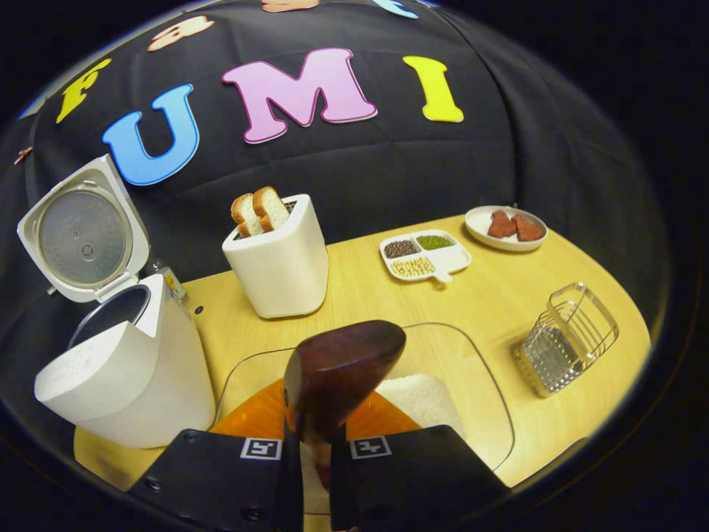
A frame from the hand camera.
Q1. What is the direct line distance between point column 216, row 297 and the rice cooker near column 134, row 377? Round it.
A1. 38 centimeters

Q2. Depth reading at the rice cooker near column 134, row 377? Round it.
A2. 11 centimeters

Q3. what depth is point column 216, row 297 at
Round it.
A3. 46 centimeters

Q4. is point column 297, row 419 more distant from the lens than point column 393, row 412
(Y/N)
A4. N

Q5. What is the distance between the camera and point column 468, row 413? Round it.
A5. 18 centimeters

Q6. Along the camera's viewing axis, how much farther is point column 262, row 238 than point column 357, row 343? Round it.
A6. 23 centimeters

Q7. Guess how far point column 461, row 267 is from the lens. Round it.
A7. 39 centimeters

